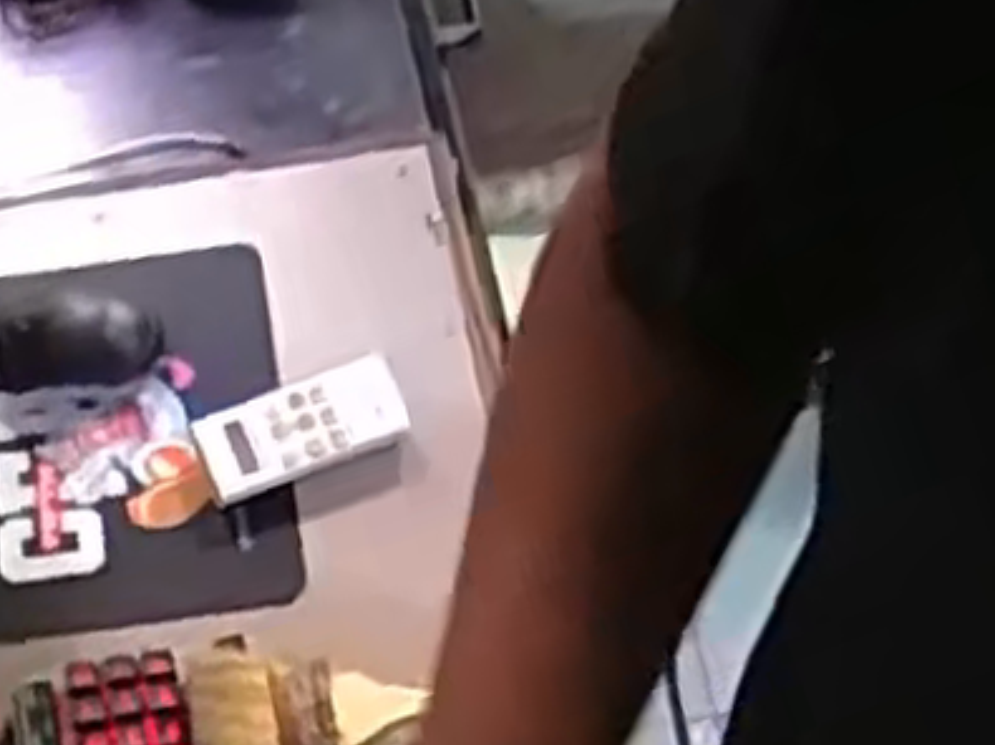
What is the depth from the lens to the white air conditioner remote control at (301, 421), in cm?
95.3
